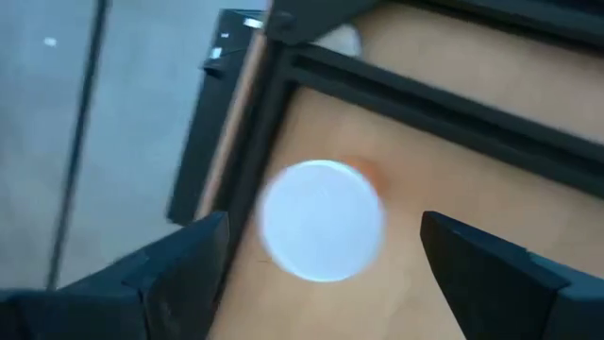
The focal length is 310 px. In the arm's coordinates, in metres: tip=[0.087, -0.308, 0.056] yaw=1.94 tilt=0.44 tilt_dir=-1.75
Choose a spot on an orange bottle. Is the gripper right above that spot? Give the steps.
Orange bottle: pixel (323, 232)
Going straight down, the gripper lands at: (328, 219)
Gap right in the picture: about -0.002 m
Gap up in the picture: about -0.006 m
Picture right, in the arm's axes = (cos(yaw), sin(yaw)) = (cos(1.94), sin(1.94)) = (-0.361, 0.933)
Picture up, in the arm's axes = (-sin(yaw), cos(yaw)) = (-0.933, -0.361)
Move = gap right * picture right + gap up * picture up = -0.002 * (-0.361, 0.933) + (-0.006) * (-0.933, -0.361) = (0.006, 0.000) m
New position = tip + move = (0.087, -0.308) + (0.006, 0.000) = (0.093, -0.308) m
Distance to move = sqrt(0.006^2 + 0.000^2) = 0.006 m
Lined up (within 0.02 m)? 0.006 < 0.02, so yes
